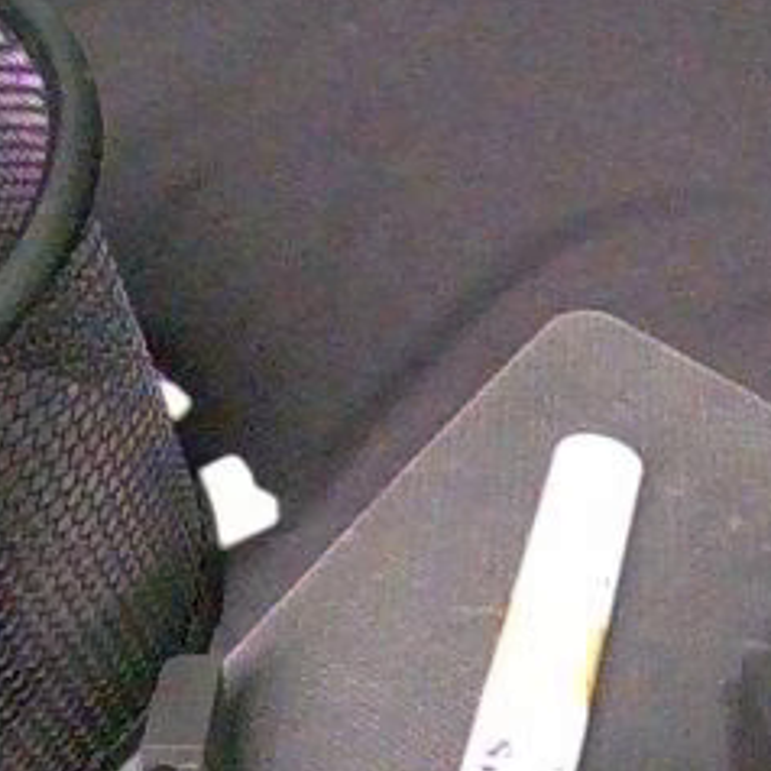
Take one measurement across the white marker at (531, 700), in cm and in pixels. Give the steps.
True span ≈ 1.5 cm
Endpoints: (483, 688), (587, 714)
Span in pixels = √((587 − 483)² + (714 − 688)²) = 107 px
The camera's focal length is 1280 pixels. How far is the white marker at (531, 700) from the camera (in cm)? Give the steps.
Distance from the camera = focal length × true span / span in pixels = 1280 × 1.5 / 107 = 17.9 cm
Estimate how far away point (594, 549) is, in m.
0.20
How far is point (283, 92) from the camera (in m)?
0.28
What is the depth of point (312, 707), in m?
0.19
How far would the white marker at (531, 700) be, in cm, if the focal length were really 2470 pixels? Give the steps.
Distance from the camera = focal length × true span / span in pixels = 2470 × 1.5 / 107 = 34.6 cm
